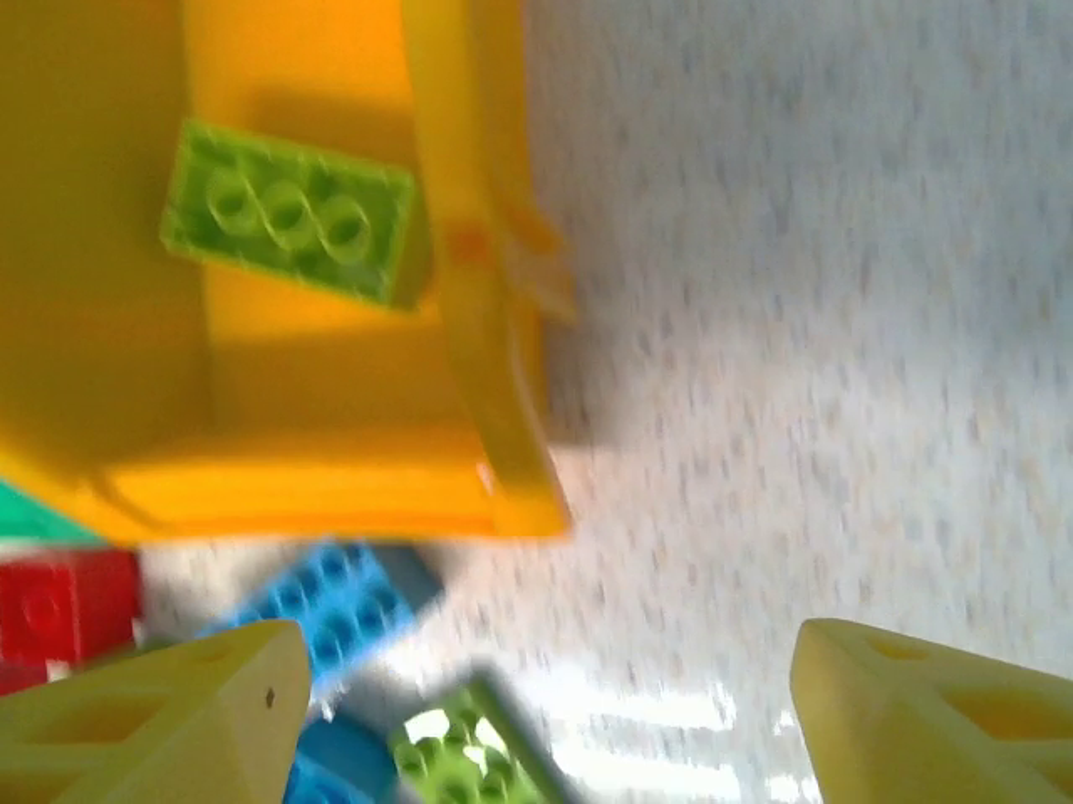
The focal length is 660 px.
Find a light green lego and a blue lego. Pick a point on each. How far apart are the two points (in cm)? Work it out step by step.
Light green lego: pixel (460, 752), depth ≈ 17.5 cm
Blue lego: pixel (352, 595), depth ≈ 17.0 cm
Offset in the image plane ≈ 5.2 cm
Depth offset = 17.5 − 17.0 = 0.5 cm
Distance = √(offset in the image plane² + depth offset²) = √(5.2² + 0.5²) = 5.2 cm
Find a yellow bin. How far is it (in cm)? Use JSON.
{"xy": [185, 397], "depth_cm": 18.3}
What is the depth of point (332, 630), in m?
0.170
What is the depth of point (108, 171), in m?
0.165
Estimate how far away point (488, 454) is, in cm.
12.3
